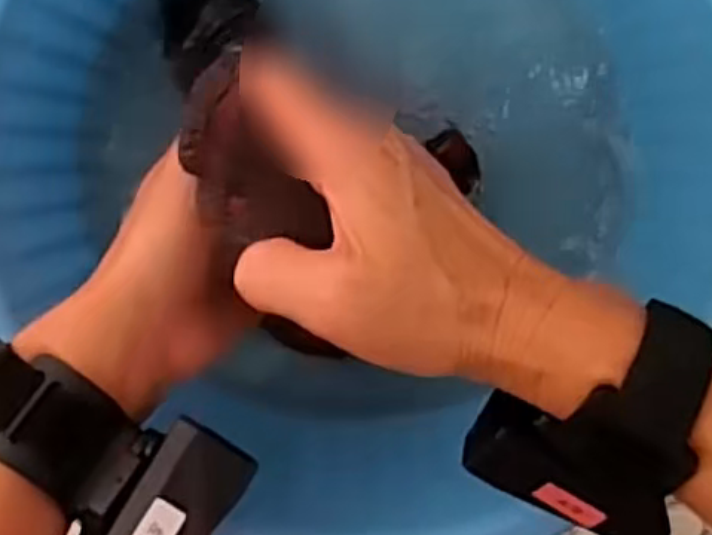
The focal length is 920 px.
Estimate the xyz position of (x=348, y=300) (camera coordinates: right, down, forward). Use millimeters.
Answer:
(-2, 9, 274)

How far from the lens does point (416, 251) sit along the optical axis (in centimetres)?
28.1

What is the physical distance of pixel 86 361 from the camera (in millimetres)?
320

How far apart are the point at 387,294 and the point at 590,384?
66mm

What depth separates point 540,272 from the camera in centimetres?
29.7

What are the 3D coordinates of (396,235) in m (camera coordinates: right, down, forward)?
(0.012, -0.010, 0.280)

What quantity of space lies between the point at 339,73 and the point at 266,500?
8.24 inches

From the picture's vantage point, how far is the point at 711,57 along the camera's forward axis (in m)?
0.38

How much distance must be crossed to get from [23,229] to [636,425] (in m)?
0.27

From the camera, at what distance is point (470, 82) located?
1.549ft

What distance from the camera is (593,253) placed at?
47.6 cm

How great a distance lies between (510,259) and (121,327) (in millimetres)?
137

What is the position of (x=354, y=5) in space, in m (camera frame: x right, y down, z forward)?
(-0.001, -0.134, 0.462)

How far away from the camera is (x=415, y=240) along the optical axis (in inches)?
11.12

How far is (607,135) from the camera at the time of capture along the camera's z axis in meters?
0.47

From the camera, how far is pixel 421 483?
1.447 feet
